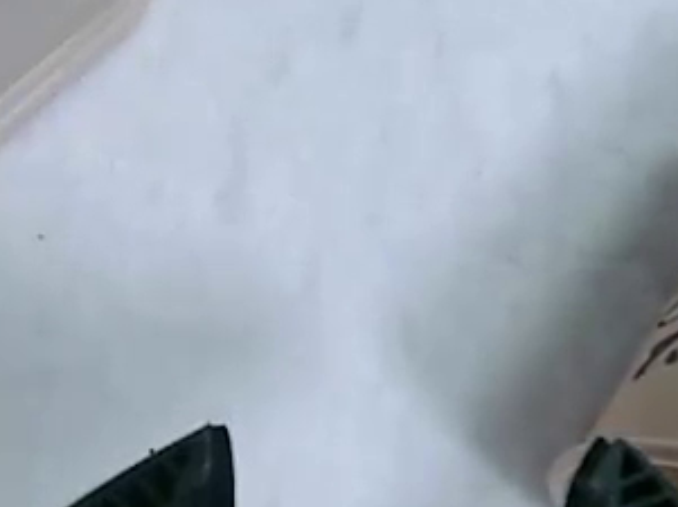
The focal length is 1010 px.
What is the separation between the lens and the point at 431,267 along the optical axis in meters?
0.185

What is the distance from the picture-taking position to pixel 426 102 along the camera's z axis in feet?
0.628

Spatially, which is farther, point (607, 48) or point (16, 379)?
point (607, 48)

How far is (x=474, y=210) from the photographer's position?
7.42 inches

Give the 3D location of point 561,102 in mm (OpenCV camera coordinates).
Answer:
(42, -28, 196)

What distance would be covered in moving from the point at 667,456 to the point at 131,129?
4.13 inches

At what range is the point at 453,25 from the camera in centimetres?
19.6

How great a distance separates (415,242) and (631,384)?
0.051 meters

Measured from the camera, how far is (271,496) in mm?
171

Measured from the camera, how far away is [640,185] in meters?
0.195

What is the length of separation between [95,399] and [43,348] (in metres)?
0.012

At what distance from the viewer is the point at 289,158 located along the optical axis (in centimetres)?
18.5

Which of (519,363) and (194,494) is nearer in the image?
(194,494)

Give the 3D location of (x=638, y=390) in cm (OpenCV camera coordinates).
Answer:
(4.2, 1.9, 14.4)

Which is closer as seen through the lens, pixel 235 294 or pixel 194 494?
pixel 194 494

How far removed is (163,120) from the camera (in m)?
0.183

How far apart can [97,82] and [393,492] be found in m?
0.089

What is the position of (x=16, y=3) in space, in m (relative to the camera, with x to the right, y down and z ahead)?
(-0.046, -0.036, 0.147)

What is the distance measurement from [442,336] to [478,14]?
0.204 feet

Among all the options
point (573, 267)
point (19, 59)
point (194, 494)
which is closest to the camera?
point (194, 494)

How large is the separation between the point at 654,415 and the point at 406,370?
0.052 meters

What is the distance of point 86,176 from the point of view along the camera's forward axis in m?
0.178

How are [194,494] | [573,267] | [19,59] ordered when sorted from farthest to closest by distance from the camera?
1. [573,267]
2. [19,59]
3. [194,494]
